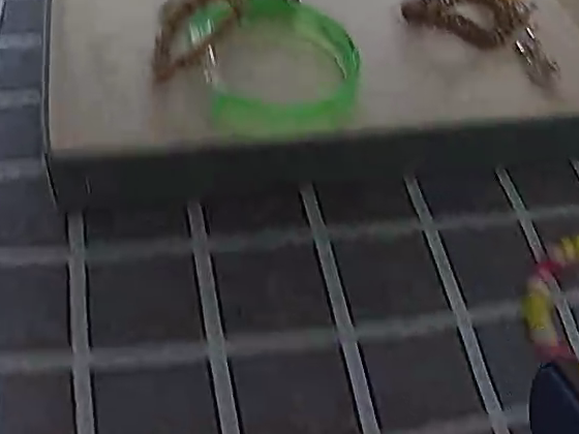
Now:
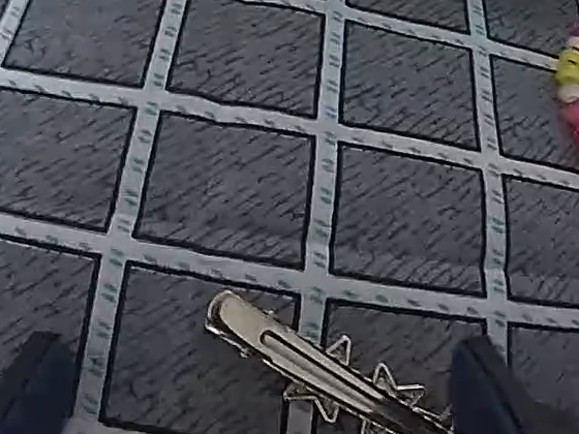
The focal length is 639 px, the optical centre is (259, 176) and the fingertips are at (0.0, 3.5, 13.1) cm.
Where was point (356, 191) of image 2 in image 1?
out of view
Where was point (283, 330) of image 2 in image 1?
out of view
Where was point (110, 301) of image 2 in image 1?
out of view
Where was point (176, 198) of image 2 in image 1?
out of view
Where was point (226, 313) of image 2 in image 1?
out of view
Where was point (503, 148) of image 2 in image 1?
[502, 401]
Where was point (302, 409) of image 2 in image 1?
out of view
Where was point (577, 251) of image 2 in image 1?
out of view
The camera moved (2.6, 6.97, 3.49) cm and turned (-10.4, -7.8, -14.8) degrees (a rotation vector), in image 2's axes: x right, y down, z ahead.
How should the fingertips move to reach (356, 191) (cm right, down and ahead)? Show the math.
Match in image 1: out of view, so can't triangulate
Depth by eye: about 14.6 cm
Right of the camera = (x - centre x) * depth / focal length = (356 - 259) * 14.6 / 639 = 2.2 cm
Down from the camera = (y - centre y) * depth / focal length = (191 - 176) * 14.6 / 639 = 0.3 cm
From the fingertips = (right, down, depth) - fingertips = (2.2, 0.3, 14.6) - (0.0, 3.5, 13.1) = (2.2, -3.2, 1.5) cm
Would closing now pinch that exact spot? no
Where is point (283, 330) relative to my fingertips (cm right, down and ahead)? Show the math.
Match in image 1: out of view, so can't triangulate
Depth by eye: about 12.3 cm
Right of the camera = (x - centre x) * depth / focal length = (283 - 259) * 12.3 / 639 = 0.5 cm
Down from the camera = (y - centre y) * depth / focal length = (330 - 176) * 12.3 / 639 = 3.0 cm
From the fingertips = (right, down, depth) - fingertips = (0.5, 3.0, 12.3) - (0.0, 3.5, 13.1) = (0.5, -0.5, -0.8) cm
Would closing now pinch that exact spot? yes
